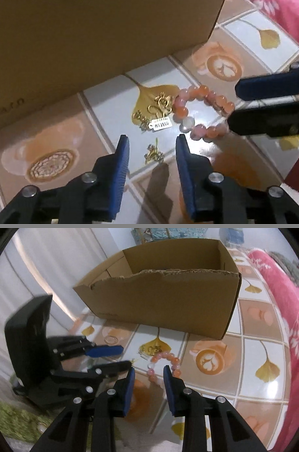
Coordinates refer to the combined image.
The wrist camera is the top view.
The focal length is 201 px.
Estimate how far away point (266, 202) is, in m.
0.061
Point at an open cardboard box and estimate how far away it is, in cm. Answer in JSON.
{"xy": [86, 15], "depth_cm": 10.8}
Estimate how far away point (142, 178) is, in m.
0.127
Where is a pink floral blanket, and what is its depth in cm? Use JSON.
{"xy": [298, 15], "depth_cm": 29.3}
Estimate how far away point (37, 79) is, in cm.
12.0
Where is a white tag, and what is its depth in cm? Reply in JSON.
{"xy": [161, 123], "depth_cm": 15.4}
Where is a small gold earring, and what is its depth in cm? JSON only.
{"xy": [154, 155], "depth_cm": 13.8}
